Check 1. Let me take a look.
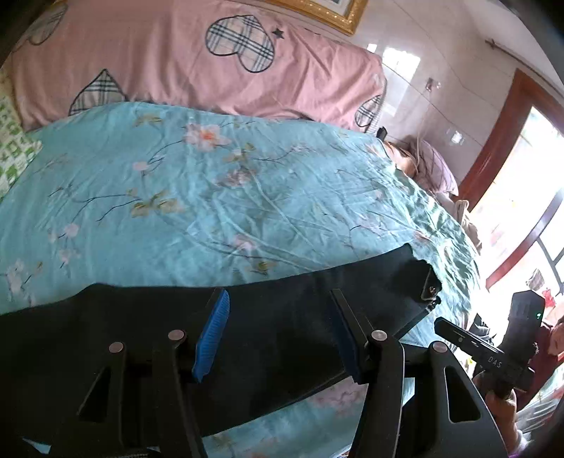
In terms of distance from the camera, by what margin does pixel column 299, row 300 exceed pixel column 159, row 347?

About 17.2 cm

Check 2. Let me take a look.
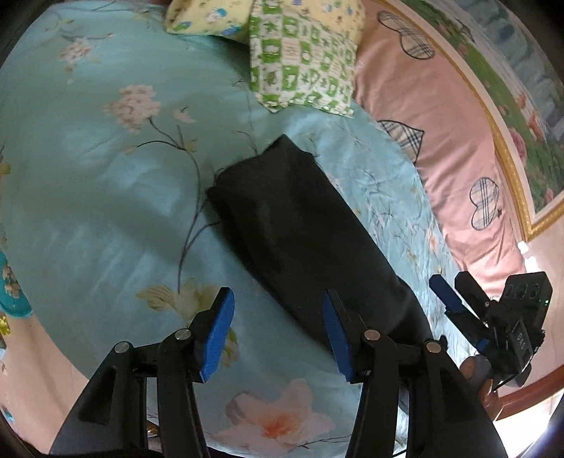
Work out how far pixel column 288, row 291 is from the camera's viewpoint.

About 16.0 cm

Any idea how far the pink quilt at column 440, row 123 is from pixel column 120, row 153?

About 72.9 cm

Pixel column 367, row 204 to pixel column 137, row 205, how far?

About 34.5 cm

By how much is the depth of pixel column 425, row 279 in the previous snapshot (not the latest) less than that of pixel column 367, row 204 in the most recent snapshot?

8.3 cm

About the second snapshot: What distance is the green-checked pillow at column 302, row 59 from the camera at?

About 28.2 cm

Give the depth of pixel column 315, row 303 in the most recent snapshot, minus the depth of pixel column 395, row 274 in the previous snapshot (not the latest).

-11.5 cm

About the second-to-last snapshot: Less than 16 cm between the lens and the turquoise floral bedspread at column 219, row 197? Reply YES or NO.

NO

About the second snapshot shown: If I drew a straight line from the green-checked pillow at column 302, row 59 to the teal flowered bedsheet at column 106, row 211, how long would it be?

About 37.1 cm

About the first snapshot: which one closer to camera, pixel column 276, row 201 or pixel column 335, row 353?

Pixel column 335, row 353

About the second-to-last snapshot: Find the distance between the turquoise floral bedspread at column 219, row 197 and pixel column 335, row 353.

About 27.7 cm

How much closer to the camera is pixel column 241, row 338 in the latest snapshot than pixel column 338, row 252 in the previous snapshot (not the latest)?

17.6 cm

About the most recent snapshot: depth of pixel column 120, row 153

About 12.7 cm

